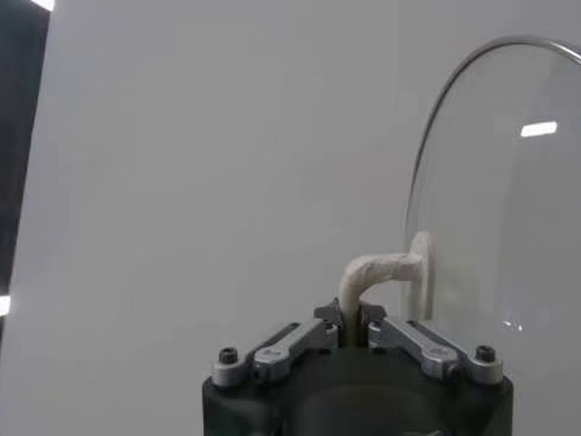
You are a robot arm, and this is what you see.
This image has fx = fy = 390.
50 centimetres: is point (x=44, y=109) farther than that from the camera?
[a] Yes
[b] No
a
how far away is point (x=311, y=279) from the camera in this shot
[a] 105 centimetres
[b] 62 centimetres
b
Does point (x=386, y=66) or point (x=155, y=357) sit farther from the camera?
[a] point (x=155, y=357)
[b] point (x=386, y=66)
a
the depth at point (x=23, y=299)?
[a] 325 centimetres
[b] 47 centimetres
[c] 171 centimetres
[d] 90 centimetres
d
How far is point (x=386, y=66) located from point (x=155, y=357)?
[a] 64 centimetres
[b] 97 centimetres
a
distance from camera to point (x=103, y=279)?
[a] 80 centimetres
[b] 41 centimetres
a
How far into the scene is point (x=210, y=87), counting from the camera?
[a] 125 centimetres
[b] 72 centimetres
b
Point (x=103, y=279) to point (x=44, y=109), how far?
[a] 13 centimetres
[b] 24 centimetres
[c] 42 centimetres
[d] 73 centimetres
c
